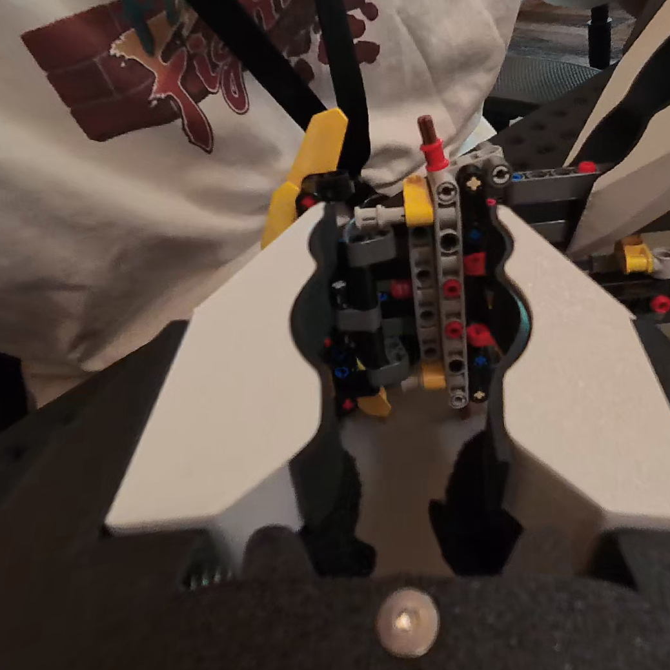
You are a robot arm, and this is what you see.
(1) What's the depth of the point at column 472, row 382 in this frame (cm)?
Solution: That's 18.4 centimetres.
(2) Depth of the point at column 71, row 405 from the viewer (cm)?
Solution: It's roughly 25.6 centimetres from the lens.
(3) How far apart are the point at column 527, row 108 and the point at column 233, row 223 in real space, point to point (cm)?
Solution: 30.5 centimetres or so.
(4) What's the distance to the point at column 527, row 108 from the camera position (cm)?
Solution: Somewhere near 42.5 centimetres.
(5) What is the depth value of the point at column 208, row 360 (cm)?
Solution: That's 9.0 centimetres.
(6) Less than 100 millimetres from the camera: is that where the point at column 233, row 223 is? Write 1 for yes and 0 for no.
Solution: 0
